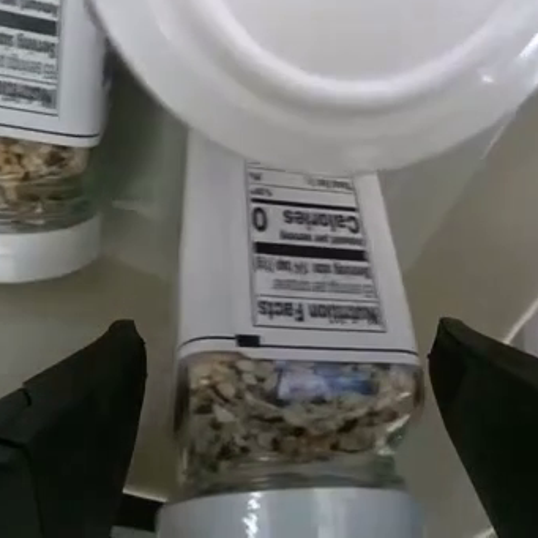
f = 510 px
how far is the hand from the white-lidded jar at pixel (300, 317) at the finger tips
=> 1.1 in
